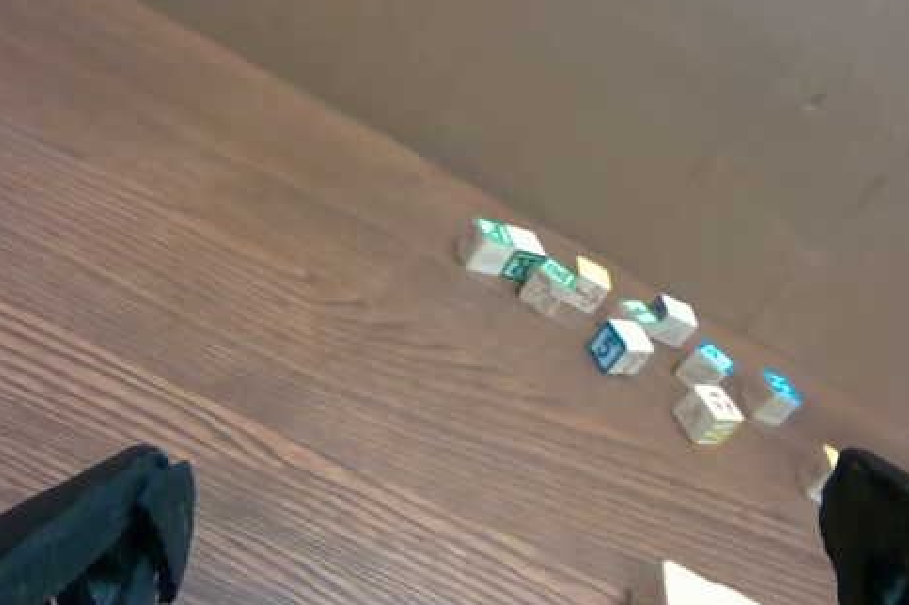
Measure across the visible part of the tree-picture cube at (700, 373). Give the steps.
Real size ~ 3.7 cm
Edge pixels: (688, 386), (721, 353)
Size in pixels = sqrt((721 - 688)**2 + (386 - 353)**2) = 47 px
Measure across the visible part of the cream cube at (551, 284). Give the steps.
Real size ~ 3.9 cm
Edge pixels: (531, 305), (567, 269)
Size in pixels = sqrt((567 - 531)**2 + (305 - 269)**2) = 51 px
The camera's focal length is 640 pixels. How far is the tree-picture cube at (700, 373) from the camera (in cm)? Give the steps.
Distance = focal length * real size / size in pixels = 640 * 3.7 / 47 = 50.4 cm
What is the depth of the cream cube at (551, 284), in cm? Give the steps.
Distance = focal length * real size / size in pixels = 640 * 3.9 / 51 = 48.9 cm
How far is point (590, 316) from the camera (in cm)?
52.5
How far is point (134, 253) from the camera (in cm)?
32.8
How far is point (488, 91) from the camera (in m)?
0.588
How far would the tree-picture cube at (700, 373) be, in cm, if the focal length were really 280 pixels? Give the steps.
Distance = focal length * real size / size in pixels = 280 * 3.7 / 47 = 22.0 cm
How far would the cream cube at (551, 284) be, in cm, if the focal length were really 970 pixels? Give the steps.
Distance = focal length * real size / size in pixels = 970 * 3.9 / 51 = 74.2 cm
